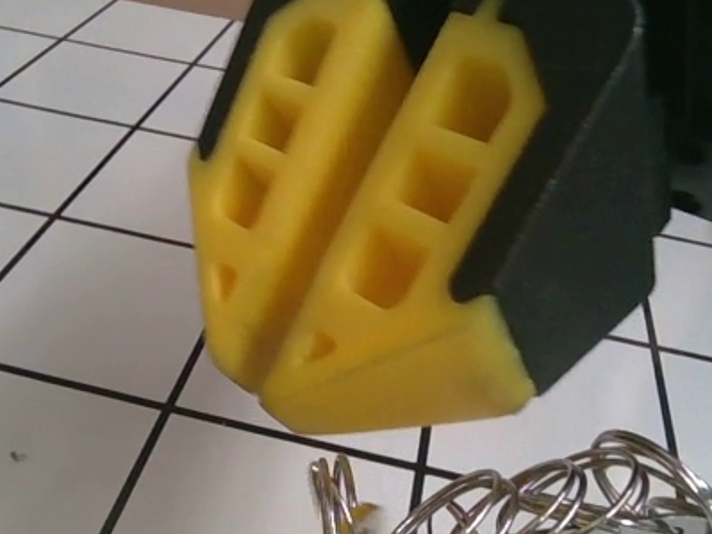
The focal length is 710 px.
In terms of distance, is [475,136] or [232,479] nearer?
[475,136]

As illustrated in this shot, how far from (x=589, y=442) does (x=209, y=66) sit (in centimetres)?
37.2

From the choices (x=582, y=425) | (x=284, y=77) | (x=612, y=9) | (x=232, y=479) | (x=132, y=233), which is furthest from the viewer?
(x=132, y=233)

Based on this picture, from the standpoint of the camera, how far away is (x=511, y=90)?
0.090 metres

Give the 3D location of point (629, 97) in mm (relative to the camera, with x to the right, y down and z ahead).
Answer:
(32, -20, 87)

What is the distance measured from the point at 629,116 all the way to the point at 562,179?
13 mm

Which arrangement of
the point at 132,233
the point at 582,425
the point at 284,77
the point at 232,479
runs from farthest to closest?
the point at 132,233, the point at 582,425, the point at 232,479, the point at 284,77

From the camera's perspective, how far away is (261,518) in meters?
0.238

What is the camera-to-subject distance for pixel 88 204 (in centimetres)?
36.7

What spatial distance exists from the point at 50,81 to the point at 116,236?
0.587 ft

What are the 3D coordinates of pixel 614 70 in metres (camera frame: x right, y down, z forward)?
(0.029, -0.022, 0.083)

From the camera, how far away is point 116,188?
382mm

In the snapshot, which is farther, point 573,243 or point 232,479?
point 232,479

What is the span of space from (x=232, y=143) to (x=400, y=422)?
0.052 m

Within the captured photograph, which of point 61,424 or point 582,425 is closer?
point 61,424

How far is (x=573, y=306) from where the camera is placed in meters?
0.101

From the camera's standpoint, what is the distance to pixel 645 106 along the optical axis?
0.298ft

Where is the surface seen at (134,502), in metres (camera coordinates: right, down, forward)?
(-0.077, 0.082, 0.236)

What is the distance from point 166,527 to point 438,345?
0.179m

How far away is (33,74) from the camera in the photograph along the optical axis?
472 mm

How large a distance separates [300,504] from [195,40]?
1.345ft

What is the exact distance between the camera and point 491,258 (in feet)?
0.277

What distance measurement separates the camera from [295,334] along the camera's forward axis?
0.101 meters
